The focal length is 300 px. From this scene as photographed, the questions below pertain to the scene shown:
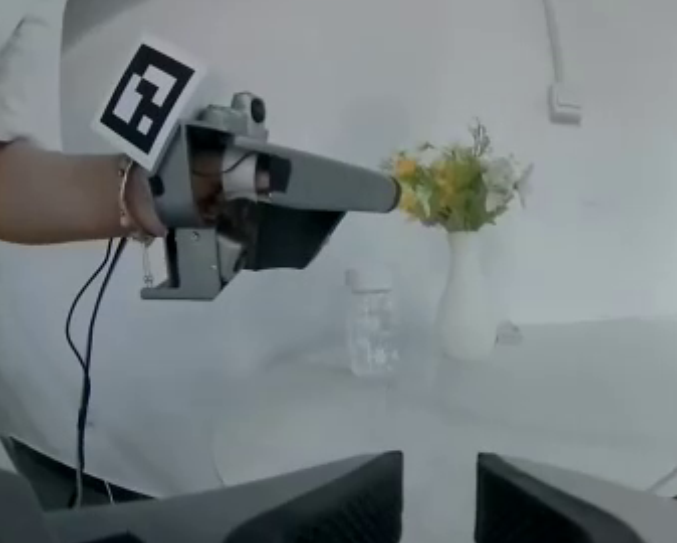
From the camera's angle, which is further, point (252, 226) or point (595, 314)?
point (595, 314)

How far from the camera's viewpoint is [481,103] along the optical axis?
0.70 meters

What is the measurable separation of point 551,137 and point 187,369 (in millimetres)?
1222

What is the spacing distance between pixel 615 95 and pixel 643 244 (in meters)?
0.46

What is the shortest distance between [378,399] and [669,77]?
4.109 ft

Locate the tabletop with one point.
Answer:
(607,379)

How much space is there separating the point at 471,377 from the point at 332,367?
0.768 feet

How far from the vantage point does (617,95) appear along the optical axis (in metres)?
0.58

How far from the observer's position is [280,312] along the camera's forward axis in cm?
82.4

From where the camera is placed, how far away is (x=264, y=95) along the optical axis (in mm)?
877

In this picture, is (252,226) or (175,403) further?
(175,403)

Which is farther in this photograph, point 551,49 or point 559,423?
point 551,49

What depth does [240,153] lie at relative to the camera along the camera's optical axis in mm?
180

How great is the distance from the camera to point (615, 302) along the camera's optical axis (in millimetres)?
587

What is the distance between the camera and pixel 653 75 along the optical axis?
0.53 metres

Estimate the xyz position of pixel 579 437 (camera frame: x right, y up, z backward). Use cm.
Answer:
(21.9, -15.9, -19.8)

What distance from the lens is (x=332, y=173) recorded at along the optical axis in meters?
0.18

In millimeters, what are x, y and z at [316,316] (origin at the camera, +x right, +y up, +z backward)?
(-59, -115, -802)
